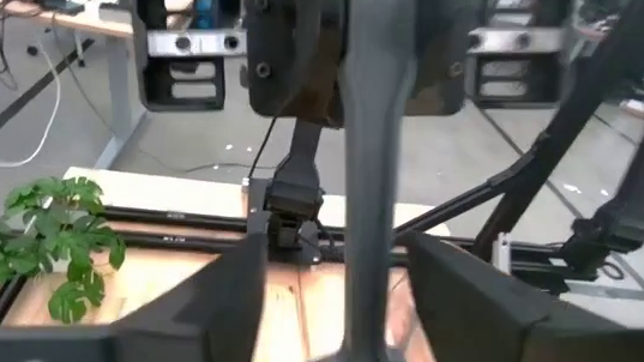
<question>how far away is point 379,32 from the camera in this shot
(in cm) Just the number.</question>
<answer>8.9</answer>
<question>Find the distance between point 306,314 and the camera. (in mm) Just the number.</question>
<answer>584</answer>
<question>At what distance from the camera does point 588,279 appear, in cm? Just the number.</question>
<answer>80.3</answer>
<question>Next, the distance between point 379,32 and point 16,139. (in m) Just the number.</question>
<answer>2.573</answer>
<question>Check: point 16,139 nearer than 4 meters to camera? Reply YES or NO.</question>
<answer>YES</answer>
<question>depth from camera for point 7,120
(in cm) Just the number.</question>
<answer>213.1</answer>
